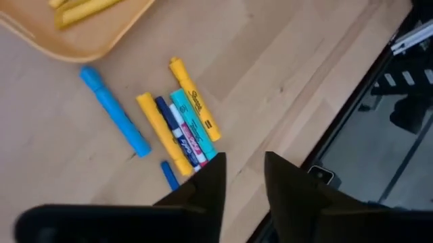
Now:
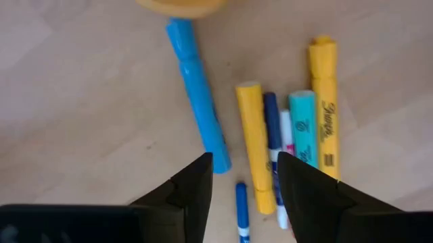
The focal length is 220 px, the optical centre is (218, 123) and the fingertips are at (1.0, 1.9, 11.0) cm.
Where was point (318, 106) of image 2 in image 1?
[187, 95]
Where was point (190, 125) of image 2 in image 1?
[115, 132]
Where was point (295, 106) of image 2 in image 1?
[175, 99]
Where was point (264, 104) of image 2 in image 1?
[156, 103]
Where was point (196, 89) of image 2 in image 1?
[110, 105]
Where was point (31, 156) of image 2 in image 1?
out of view
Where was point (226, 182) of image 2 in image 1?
[151, 161]
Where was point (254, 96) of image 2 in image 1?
[148, 100]
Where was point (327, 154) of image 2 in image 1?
[205, 121]
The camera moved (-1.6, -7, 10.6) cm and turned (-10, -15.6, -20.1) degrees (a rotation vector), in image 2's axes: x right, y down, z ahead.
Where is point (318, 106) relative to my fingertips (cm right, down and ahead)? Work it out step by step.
In image 1: (187, 95)
Lens distortion: small
Corrected for the turn = (187, 95) rotated by (10, 15.6, 20.1) degrees = (265, 56)
Parallax in x = 265 - 318 = -53 px
Pixels from centre = 265 - 218 = 47 px
Depth = (focal length * move right - pixels from centre * move ahead) / parallax = (220 * (-1.6) - 47 * 10.6) / (-53) = (-352 - 498.2) / (-53) = -850.2 / (-53) = 16.0 cm
Right of the camera = (x - centre x) * depth / focal length = (318 - 218) * 16.0 / 220 = 7.3 cm
Down from the camera = (y - centre y) * depth / focal length = (106 - 123) * 16.0 / 220 = -1.2 cm
From the fingertips = (right, down, depth) - fingertips = (7.3, -1.2, 16.0) - (1.0, 1.9, 11.0) = (6.3, -3.1, 5.0) cm
Between the fingers? no
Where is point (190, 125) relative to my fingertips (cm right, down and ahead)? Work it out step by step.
In image 1: (115, 132)
Lens distortion: small
Corrected for the turn = (115, 132) rotated by (10, 15.6, 20.1) degrees = (188, 71)
Parallax in y = 71 - 125 = -54 px
Pixels from centre = 71 - 123 = -52 px
Depth = (focal length * move down - pixels from centre * move ahead) / parallax = (220 * (-7) - (-52) * 10.6) / (-54) = (-1540 - (-551.2)) / (-54) = -988.8 / (-54) = 18.3 cm
Right of the camera = (x - centre x) * depth / focal length = (190 - 218) * 18.3 / 220 = -2.3 cm
Down from the camera = (y - centre y) * depth / focal length = (125 - 123) * 18.3 / 220 = 0.2 cm
From the fingertips = (right, down, depth) - fingertips = (-2.3, 0.2, 18.3) - (1.0, 1.9, 11.0) = (-3.3, -1.7, 7.3) cm
Between the fingers? no
